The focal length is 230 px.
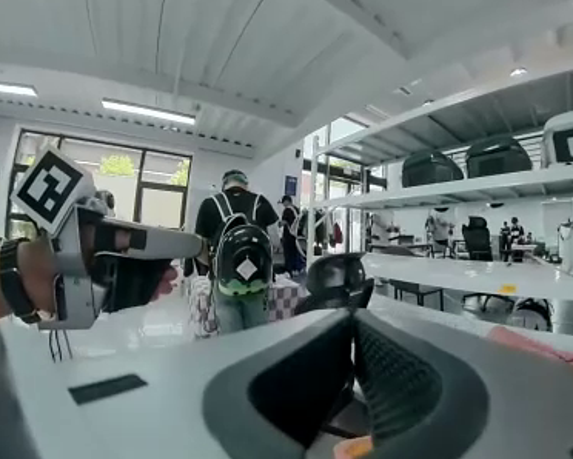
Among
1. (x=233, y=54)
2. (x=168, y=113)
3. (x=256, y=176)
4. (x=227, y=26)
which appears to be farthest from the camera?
(x=256, y=176)

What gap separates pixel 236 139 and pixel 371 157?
3.479m

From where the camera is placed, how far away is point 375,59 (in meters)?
1.759

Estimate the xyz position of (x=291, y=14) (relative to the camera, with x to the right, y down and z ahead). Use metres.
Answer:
(-0.074, -1.683, 1.424)

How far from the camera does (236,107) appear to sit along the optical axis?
2.869m

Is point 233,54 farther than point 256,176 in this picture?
No

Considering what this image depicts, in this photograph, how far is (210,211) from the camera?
58.08 inches

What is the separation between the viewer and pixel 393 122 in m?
1.087

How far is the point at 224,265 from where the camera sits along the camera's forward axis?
122.2 cm

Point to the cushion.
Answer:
(353, 448)

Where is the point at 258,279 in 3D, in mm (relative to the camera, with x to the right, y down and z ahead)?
(-153, 263, 1264)

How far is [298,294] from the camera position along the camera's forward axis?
6.510 feet

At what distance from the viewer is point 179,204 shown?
15.731 ft

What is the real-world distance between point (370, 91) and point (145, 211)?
4.547m

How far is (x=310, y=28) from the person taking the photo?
1542 millimetres

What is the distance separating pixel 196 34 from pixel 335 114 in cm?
167.7

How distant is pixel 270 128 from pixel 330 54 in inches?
85.35
